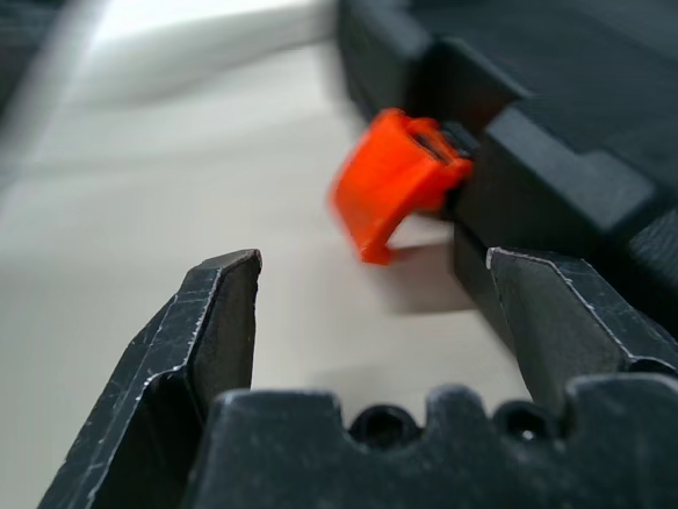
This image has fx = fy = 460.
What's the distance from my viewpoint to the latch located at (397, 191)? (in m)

0.110

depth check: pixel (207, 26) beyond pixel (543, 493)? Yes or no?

Yes

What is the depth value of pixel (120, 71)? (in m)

0.240

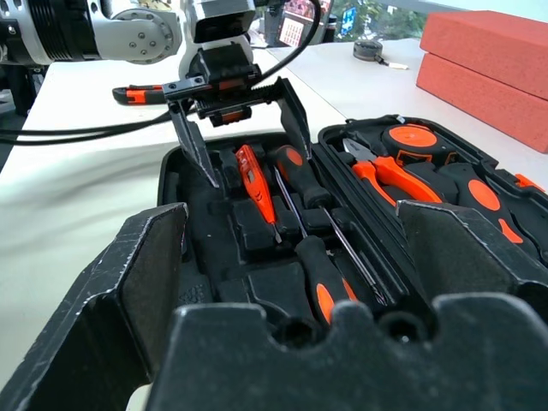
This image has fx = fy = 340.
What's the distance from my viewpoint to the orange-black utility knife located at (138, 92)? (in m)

0.441

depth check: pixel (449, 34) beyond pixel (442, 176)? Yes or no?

Yes

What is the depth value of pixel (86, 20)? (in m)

0.259

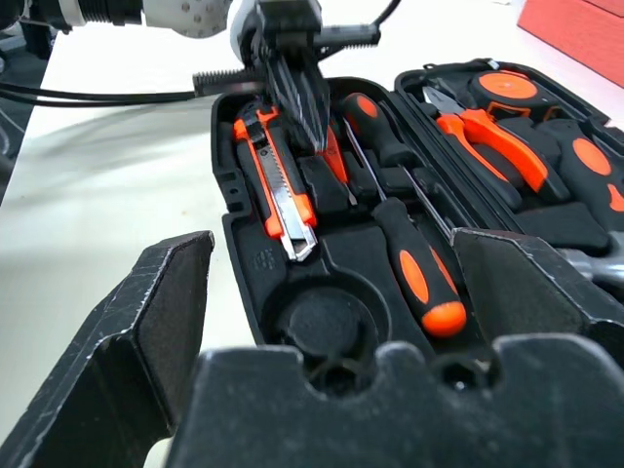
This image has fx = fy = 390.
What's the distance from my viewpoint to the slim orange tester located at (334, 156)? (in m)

0.259

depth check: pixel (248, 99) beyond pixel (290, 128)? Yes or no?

Yes

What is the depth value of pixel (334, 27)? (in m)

0.234

